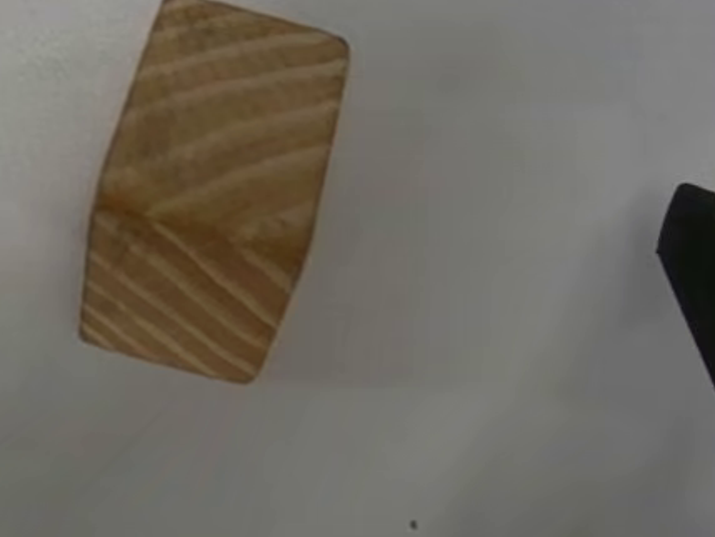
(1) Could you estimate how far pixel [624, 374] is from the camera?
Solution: 14.9 centimetres
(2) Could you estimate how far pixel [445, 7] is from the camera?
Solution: 13.7 centimetres
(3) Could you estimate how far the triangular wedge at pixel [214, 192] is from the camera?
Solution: 11.9 centimetres
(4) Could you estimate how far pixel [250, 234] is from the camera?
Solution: 11.7 centimetres
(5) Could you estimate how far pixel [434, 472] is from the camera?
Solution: 15.0 centimetres
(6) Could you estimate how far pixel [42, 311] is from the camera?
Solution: 14.1 centimetres
